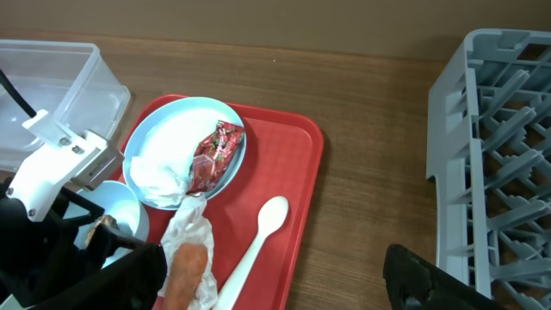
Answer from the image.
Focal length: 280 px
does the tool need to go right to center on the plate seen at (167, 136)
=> no
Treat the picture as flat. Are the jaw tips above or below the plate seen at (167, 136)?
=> The jaw tips appear below the plate seen at (167, 136) in the picture.
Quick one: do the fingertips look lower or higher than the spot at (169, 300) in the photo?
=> The fingertips are higher in the photo.
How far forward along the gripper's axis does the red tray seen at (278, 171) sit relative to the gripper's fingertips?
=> About 27.0 cm, forward only.
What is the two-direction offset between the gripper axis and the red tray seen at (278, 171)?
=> Shift 0.7 cm to the right and 11.1 cm down.
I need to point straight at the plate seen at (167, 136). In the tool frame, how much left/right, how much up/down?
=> The alignment correction needed for the plate seen at (167, 136) in gripper coordinates is 16.6 cm to the left and 8.5 cm down.
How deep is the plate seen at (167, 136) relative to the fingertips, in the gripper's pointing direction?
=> Roughly 33.6 cm.
